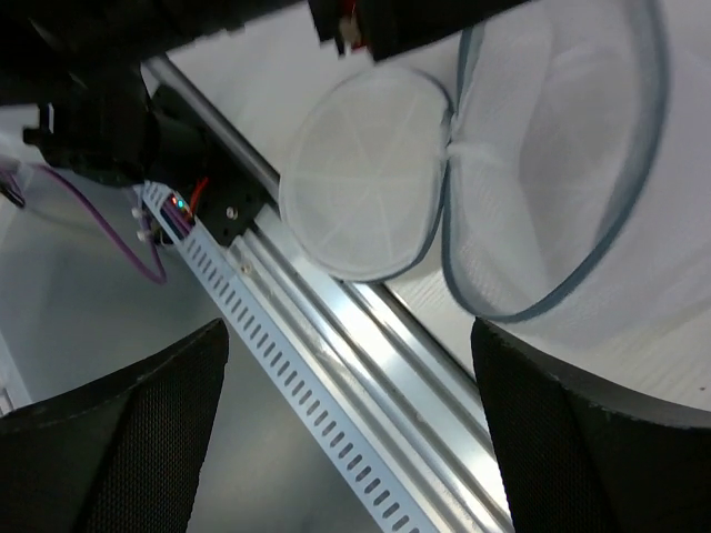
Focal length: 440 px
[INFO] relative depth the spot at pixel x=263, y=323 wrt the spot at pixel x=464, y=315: 89 mm
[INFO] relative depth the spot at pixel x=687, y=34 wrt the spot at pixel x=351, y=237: -107 mm
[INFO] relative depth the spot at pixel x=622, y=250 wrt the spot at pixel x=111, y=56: 77 mm
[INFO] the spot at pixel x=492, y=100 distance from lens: 300 mm
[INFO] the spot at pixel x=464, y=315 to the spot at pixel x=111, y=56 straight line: 253 mm
